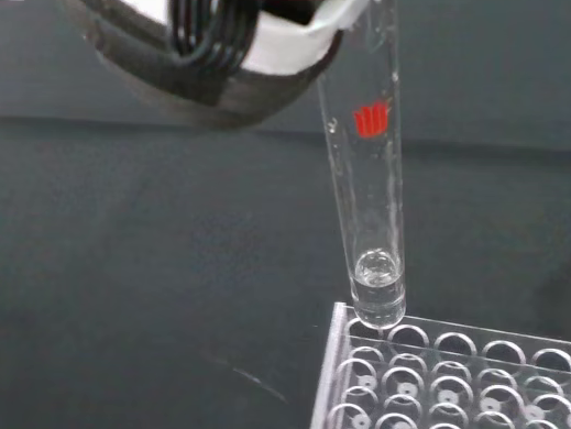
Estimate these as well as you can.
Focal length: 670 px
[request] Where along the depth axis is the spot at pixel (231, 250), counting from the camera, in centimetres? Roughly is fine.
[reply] ~50 centimetres
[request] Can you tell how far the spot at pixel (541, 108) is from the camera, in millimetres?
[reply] ~544 millimetres
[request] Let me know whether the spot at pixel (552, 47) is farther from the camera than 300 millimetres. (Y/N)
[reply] Y
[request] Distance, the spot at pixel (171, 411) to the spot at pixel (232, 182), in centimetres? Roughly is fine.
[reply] ~19 centimetres
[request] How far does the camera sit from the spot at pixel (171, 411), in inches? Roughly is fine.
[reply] ~17 inches
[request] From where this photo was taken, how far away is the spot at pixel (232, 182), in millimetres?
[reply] ~538 millimetres
